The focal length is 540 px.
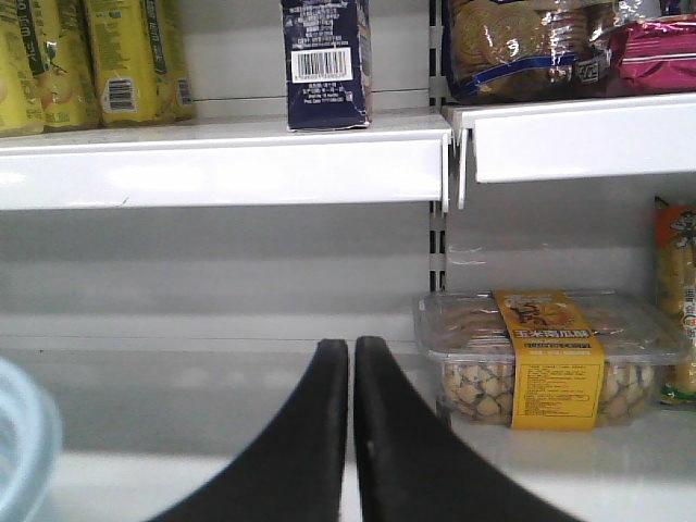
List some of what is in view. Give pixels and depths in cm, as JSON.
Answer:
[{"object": "cookies", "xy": [324, 60], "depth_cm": 27.1}]

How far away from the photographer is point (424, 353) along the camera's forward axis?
498mm

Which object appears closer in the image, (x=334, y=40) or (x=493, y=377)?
(x=334, y=40)

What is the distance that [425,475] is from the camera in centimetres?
6.7

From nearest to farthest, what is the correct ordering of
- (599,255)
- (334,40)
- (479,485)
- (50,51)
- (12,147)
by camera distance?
1. (479,485)
2. (334,40)
3. (12,147)
4. (50,51)
5. (599,255)

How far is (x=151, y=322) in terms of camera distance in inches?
27.71

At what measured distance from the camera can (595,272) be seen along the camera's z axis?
598 millimetres

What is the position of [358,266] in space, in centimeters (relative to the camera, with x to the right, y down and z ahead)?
(1.3, 2.8, 63.9)

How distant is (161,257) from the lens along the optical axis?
67.5cm

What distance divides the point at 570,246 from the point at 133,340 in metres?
0.556

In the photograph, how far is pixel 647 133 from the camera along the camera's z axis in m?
0.230

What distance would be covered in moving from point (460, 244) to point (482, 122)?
1.254ft

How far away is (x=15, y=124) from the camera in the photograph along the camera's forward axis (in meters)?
0.403

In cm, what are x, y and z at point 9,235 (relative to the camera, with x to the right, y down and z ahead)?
(-43.7, -1.1, 70.0)

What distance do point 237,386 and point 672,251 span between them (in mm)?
483

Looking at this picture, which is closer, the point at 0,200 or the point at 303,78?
the point at 303,78

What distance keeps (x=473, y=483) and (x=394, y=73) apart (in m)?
0.545

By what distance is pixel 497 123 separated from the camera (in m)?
0.239
